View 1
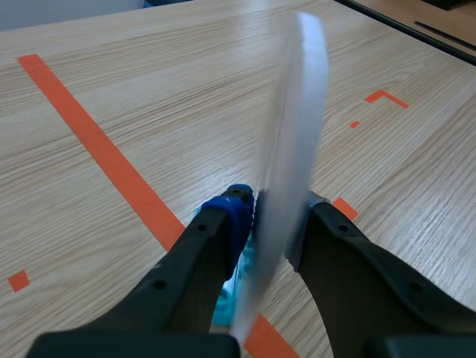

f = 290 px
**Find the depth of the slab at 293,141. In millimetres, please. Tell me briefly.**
Around 92mm.

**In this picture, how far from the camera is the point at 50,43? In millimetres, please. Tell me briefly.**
319mm.

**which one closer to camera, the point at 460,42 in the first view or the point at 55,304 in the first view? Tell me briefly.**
the point at 55,304 in the first view

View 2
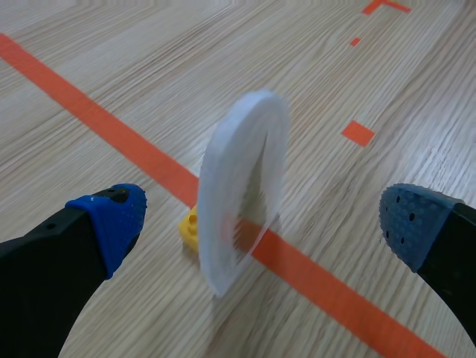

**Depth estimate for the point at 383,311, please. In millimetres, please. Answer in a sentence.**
It's roughly 152mm from the lens.

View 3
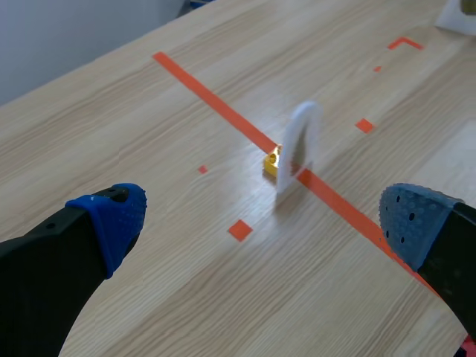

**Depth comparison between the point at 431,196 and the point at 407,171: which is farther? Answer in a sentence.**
That would be the point at 407,171.

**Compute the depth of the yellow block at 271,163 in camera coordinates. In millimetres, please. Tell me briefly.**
Estimated at 338mm.

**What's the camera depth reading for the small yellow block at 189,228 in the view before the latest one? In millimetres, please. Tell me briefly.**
Roughly 166mm.

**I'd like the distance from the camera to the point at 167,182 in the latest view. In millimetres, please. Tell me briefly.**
About 346mm.

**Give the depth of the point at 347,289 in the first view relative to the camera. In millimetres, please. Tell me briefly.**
98mm.

